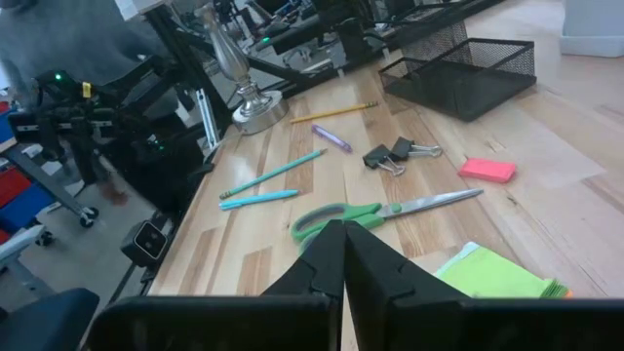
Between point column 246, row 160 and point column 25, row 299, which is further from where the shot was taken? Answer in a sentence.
Of point column 25, row 299 and point column 246, row 160, the one with the larger depth is point column 25, row 299.
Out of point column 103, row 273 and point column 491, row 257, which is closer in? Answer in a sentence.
Between point column 103, row 273 and point column 491, row 257, the one that comes first in depth is point column 491, row 257.
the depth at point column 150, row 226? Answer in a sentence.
From the viewpoint of this photo, point column 150, row 226 is 443 millimetres away.
